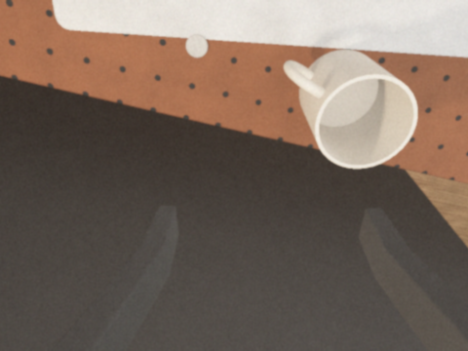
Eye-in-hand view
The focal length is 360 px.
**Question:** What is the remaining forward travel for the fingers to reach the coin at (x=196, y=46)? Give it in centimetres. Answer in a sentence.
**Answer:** Counting only the direction the gripper points, the coin at (x=196, y=46) is ahead of the jaw tips by 29.7 cm.

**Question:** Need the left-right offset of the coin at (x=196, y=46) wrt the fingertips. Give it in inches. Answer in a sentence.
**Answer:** The side offset from the fingertips to the coin at (x=196, y=46) works out to 2.3 in left.

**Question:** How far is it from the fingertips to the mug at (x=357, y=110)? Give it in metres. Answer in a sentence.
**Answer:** The gap from the gripper tips to the mug at (x=357, y=110) is around 0.331 m.

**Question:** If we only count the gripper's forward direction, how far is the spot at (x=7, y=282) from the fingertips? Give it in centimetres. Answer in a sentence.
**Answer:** The along-axis distance from the fingertips to the spot at (x=7, y=282) works out to 17.7 cm.

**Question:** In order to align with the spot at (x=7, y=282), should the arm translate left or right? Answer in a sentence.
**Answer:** To bring the tool in line with the spot at (x=7, y=282), nudge it left.

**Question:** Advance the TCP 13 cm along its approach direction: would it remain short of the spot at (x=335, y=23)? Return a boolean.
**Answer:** True

